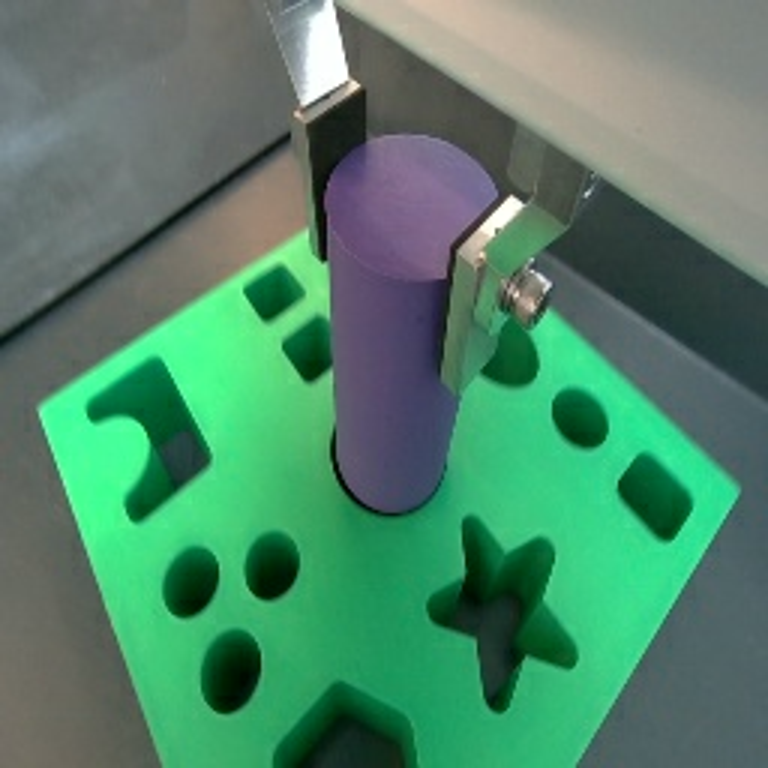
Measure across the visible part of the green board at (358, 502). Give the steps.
True span ≈ 28.3 cm
Edges: (73, 502), (733, 502)
Span in the image = 733 - 73 = 660 px
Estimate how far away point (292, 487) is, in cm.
20.1
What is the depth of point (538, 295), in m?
0.109
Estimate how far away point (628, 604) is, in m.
0.180
